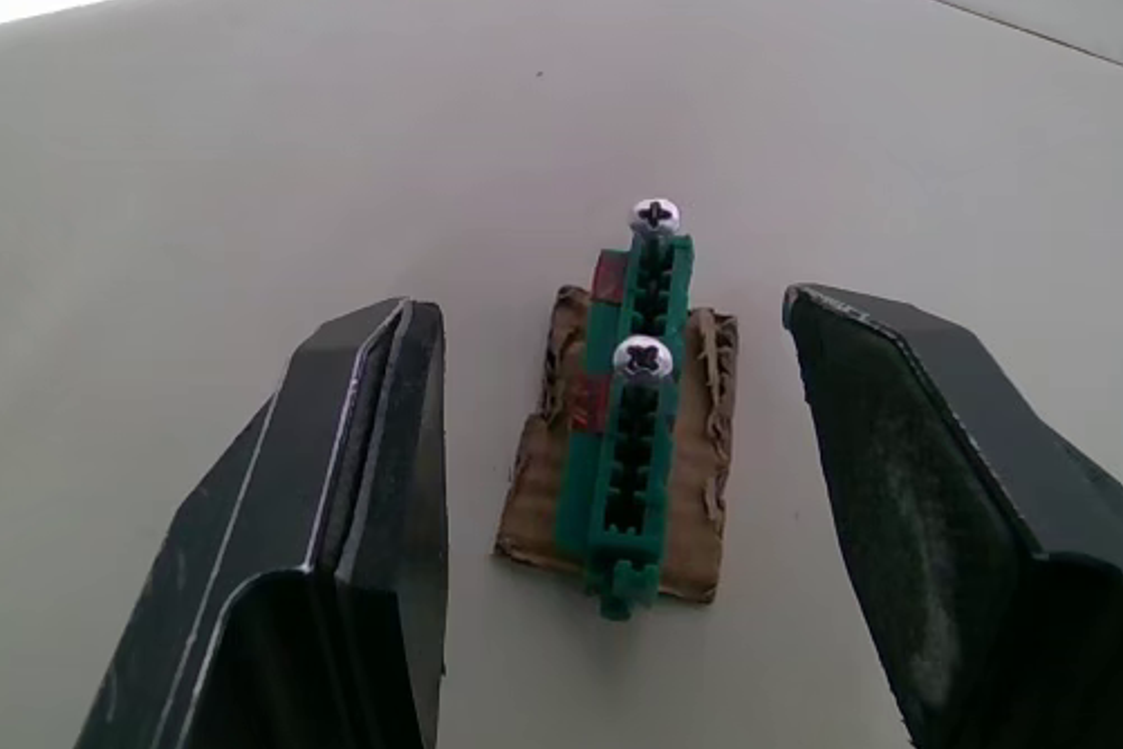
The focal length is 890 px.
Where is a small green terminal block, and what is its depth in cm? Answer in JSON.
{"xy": [613, 514], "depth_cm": 10.3}
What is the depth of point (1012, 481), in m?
0.062
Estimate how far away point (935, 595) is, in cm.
6.8
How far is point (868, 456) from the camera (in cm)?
8.3
